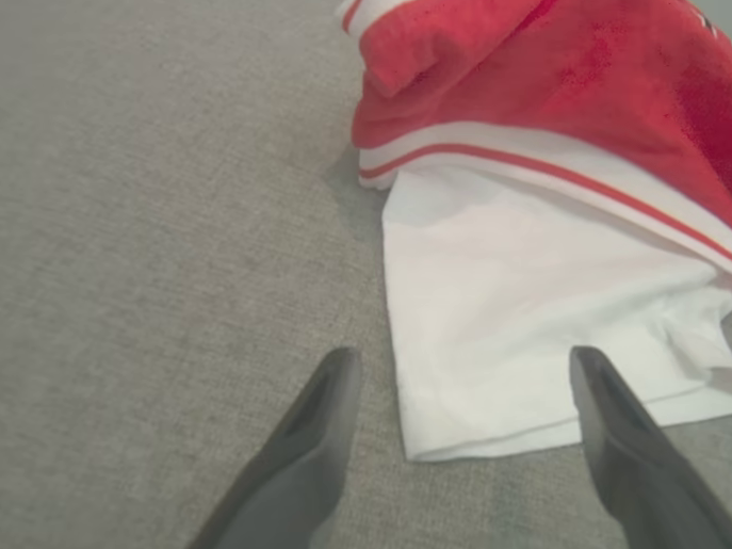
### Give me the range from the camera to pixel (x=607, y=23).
14.5 centimetres

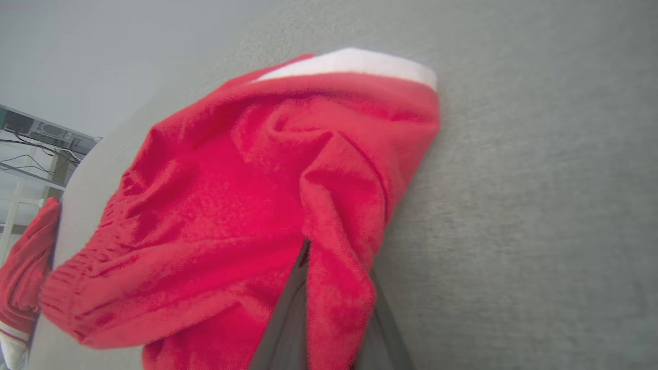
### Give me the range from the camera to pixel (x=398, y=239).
9.1 centimetres

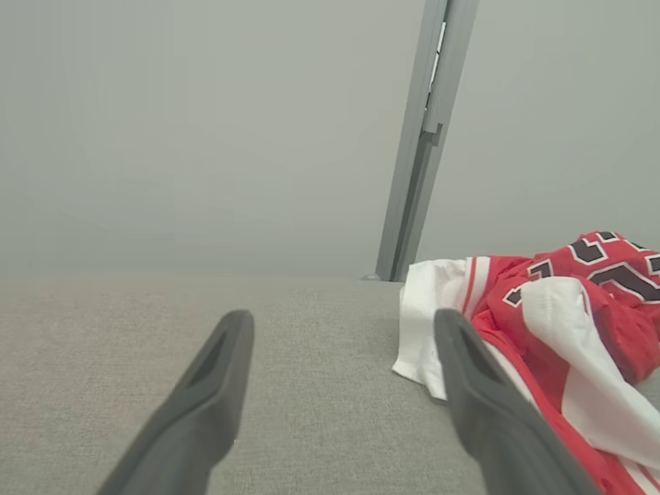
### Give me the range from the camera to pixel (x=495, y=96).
69.4 centimetres

